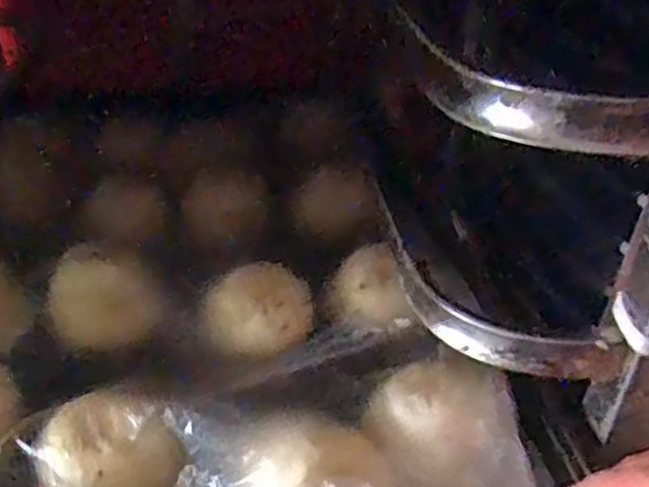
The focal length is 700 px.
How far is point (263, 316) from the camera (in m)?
0.41
